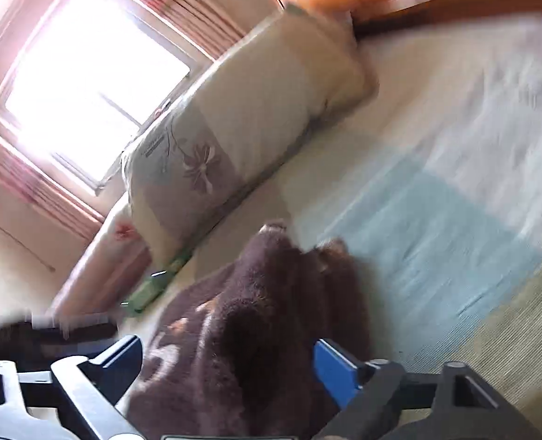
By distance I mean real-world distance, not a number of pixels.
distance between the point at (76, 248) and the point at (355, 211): 315.4 cm.
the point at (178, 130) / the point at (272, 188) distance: 26.8 cm.
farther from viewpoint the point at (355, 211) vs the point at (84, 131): The point at (84, 131).
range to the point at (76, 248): 287.1 cm.
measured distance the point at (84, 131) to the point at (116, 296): 217.8 cm.
